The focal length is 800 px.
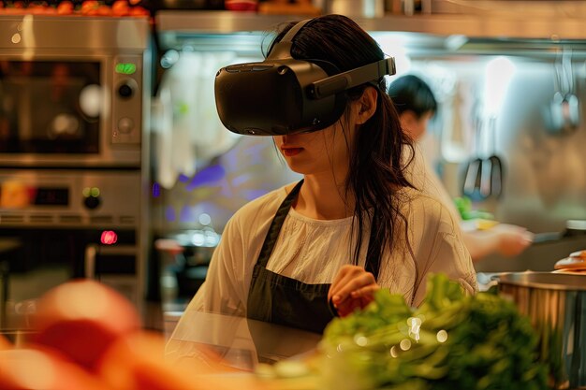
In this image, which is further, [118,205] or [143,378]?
[118,205]

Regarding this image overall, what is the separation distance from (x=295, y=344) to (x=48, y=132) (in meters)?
2.16

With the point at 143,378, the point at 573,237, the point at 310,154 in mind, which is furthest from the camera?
the point at 573,237

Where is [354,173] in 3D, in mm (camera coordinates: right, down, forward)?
(110, -39, 1431)

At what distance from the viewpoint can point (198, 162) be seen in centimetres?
355

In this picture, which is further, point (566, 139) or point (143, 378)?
point (566, 139)

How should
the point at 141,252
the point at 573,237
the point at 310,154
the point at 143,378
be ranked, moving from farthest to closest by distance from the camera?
1. the point at 573,237
2. the point at 141,252
3. the point at 310,154
4. the point at 143,378

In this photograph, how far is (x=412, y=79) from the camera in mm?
2826

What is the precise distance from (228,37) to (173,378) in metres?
2.82

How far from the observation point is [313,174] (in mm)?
1432

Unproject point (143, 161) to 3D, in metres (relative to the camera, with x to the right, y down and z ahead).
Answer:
(-0.55, -0.12, 2.96)

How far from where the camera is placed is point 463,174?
11.9 feet

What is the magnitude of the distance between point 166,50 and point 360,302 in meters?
2.60

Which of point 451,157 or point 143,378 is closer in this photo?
point 143,378

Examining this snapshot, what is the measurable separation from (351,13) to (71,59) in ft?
3.48

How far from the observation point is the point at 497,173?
3.63 meters

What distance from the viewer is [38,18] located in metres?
2.89

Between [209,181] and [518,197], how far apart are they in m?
1.41

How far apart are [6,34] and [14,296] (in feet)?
3.14

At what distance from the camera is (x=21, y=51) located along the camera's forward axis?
9.57 feet

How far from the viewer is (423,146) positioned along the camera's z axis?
11.6 ft

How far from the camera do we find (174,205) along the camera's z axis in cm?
356

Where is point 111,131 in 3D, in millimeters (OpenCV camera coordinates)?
(-671, -236, 2955)
